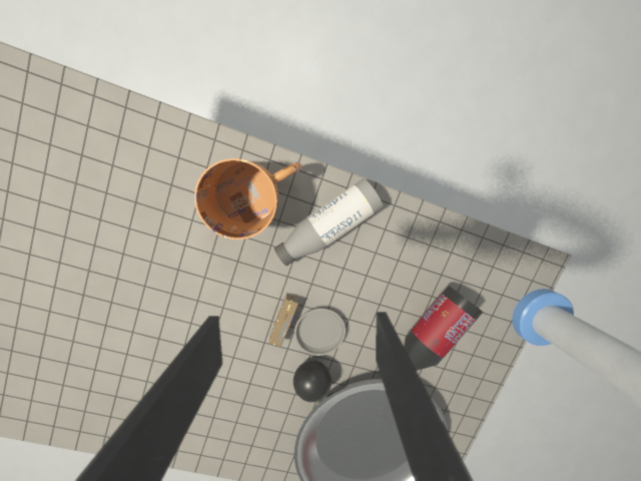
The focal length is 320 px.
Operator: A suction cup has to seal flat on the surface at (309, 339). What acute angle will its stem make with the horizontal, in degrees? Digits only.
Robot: 89
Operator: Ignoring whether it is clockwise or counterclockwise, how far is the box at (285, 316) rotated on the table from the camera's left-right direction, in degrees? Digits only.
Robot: 68
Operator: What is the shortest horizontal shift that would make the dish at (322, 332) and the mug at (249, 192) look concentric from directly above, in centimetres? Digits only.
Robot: 22.4
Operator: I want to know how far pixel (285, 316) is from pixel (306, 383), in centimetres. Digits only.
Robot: 9.7
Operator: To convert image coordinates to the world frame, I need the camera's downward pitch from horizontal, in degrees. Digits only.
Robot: 76
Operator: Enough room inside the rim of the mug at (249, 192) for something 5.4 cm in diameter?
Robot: yep
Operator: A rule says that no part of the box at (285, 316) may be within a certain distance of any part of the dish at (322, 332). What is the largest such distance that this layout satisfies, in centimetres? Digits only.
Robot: 1.0
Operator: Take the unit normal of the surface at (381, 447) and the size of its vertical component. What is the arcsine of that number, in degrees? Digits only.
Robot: 90
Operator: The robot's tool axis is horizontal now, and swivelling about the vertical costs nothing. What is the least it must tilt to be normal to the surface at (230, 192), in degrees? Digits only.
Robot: 90
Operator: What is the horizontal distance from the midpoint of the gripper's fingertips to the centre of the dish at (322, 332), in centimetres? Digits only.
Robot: 16.9
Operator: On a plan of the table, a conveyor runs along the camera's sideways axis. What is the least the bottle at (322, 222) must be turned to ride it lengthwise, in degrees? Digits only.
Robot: 34
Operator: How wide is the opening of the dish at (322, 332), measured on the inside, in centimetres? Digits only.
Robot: 7.0
